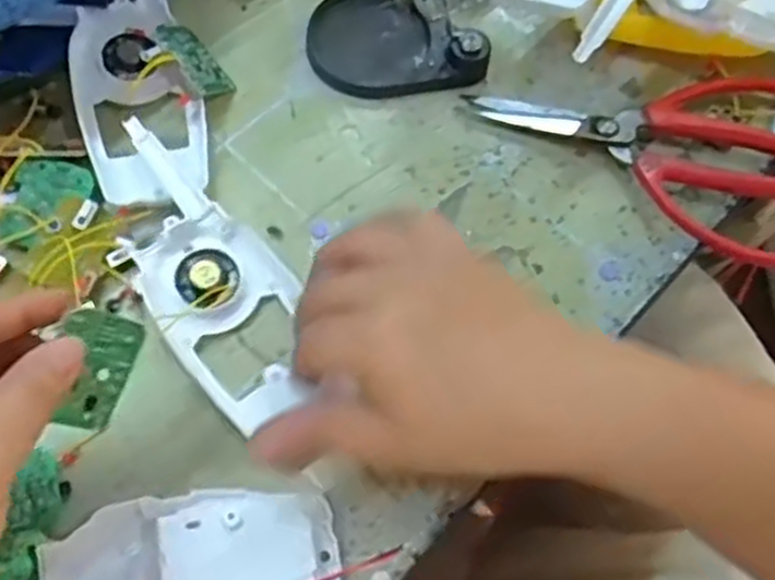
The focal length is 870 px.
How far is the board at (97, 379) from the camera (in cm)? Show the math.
Endpoints: (107, 311), (82, 429)
Physical span ≈ 4.3 cm
Span in pixels = sqrt((107 - 82)^2 + (429 - 311)^2) = 121 px
Distance = focal length * physical span / span in pixels = 870 * 4.3 / 121 = 30.9 cm
